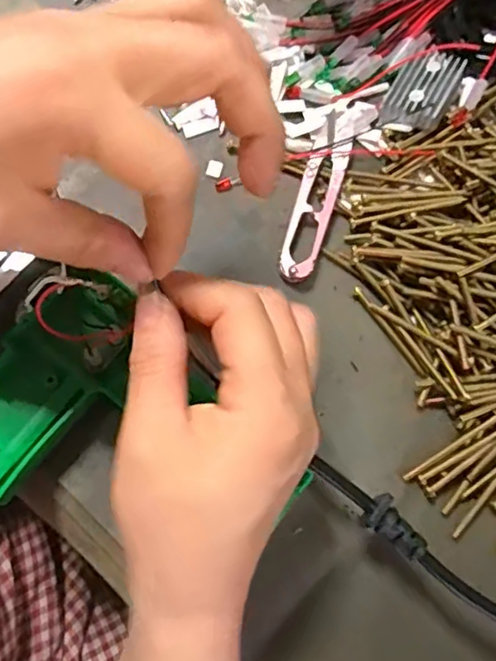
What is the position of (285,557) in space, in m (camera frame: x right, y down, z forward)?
(0.016, 0.110, 0.282)

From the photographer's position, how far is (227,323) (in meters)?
0.185

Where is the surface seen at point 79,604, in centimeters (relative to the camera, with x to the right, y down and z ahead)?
(-12.1, 19.4, 39.2)

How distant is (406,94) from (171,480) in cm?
26.0

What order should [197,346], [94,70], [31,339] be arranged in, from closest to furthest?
[94,70]
[197,346]
[31,339]

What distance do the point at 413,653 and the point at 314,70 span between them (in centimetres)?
31.3

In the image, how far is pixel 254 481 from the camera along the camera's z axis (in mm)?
178

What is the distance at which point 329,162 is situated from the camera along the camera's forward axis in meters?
0.326

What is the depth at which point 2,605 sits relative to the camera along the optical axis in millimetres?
331

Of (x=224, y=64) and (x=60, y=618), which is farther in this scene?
(x=60, y=618)

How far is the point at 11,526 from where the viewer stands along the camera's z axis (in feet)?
1.204

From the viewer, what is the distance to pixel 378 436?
0.982 feet

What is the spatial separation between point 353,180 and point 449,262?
0.226 feet

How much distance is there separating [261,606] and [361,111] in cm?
27.2

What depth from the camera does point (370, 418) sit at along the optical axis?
0.302 m

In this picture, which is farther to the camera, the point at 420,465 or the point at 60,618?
the point at 60,618

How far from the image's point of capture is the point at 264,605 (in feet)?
0.903

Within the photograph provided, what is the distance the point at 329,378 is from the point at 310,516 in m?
0.070

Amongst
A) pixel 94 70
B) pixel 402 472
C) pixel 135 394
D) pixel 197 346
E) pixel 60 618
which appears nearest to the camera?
pixel 94 70

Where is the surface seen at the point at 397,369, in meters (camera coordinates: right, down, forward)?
(0.076, 0.021, 0.314)

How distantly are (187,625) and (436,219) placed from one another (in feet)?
0.780

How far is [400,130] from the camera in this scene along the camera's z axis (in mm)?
334

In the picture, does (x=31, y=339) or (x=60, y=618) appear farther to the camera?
(x=60, y=618)
